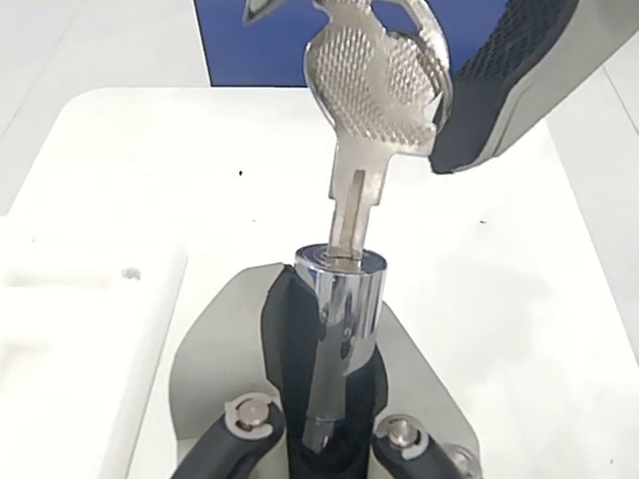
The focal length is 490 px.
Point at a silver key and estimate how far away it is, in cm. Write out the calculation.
Location: (381, 83)
Endpoints: (326, 117), (449, 101)
Size in pixels = √((449 − 326)² + (117 − 101)²) = 124 px
Actual size ≈ 2.3 cm
Distance from the camera = focal length × actual size ÷ size in pixels = 490 × 2.3 ÷ 124 = 9.1 cm
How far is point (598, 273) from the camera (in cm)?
46.2
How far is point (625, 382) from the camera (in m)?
0.399
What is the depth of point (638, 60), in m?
1.810
